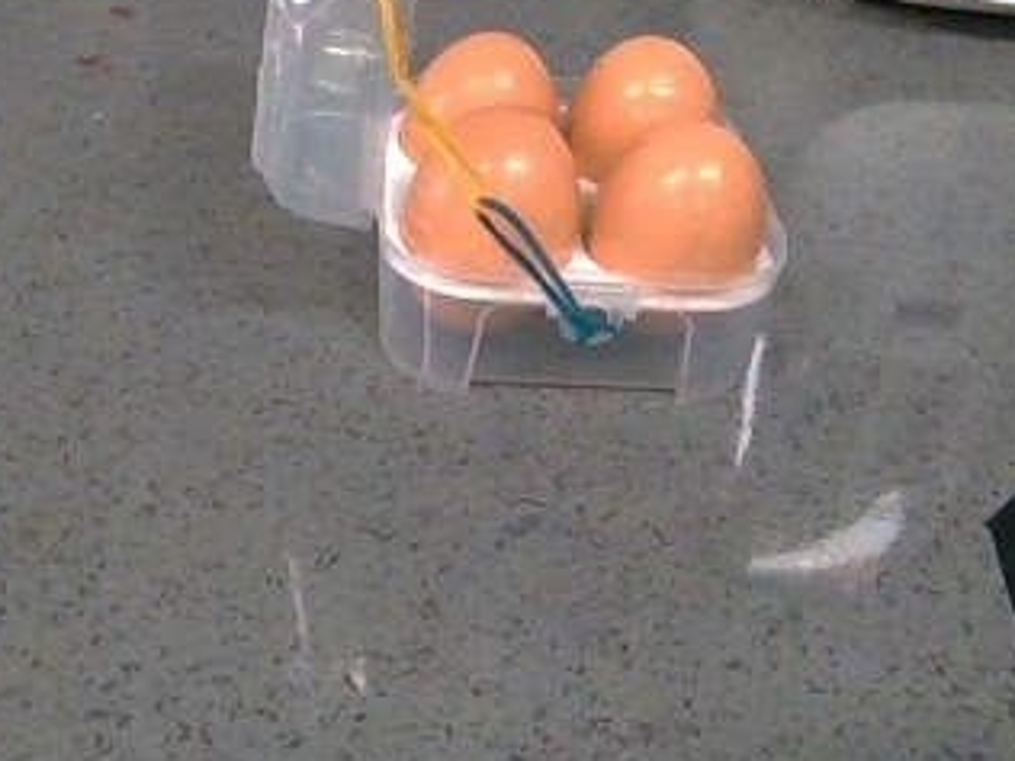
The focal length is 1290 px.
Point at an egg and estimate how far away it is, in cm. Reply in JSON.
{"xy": [682, 200], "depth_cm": 29.9}
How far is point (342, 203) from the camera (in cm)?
30.9
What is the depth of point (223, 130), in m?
0.423
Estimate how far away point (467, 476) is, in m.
0.291
